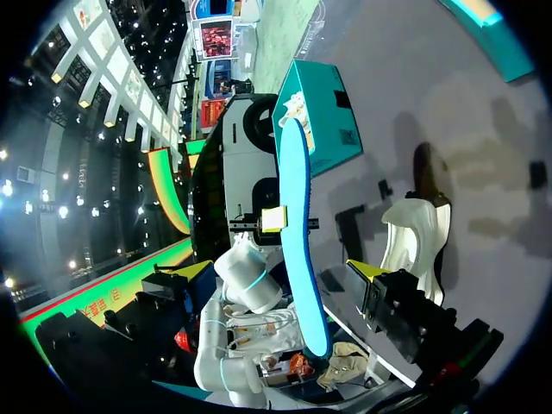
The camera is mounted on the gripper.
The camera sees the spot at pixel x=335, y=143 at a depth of 411 millimeters.
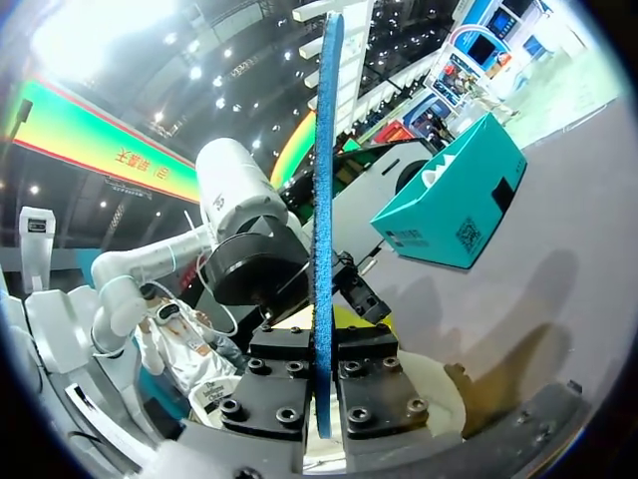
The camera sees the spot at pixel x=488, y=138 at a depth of 279 millimeters.
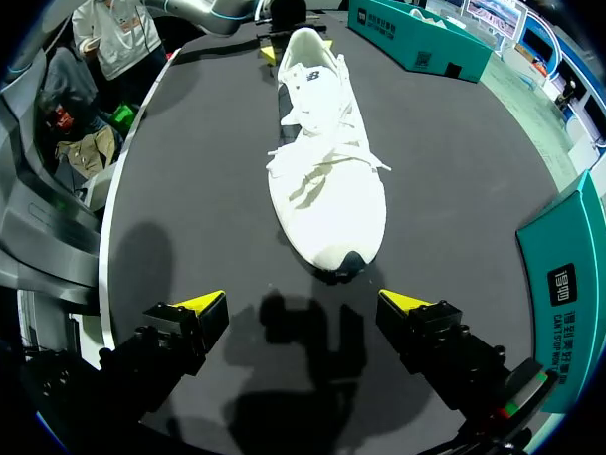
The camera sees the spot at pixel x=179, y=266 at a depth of 212 millimeters.
